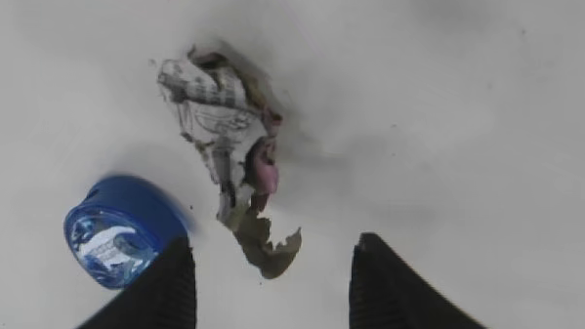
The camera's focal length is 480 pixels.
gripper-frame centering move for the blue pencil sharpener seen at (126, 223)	Left: 0.050 metres / down: 0.020 metres.
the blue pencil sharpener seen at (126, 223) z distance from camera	0.169 metres.
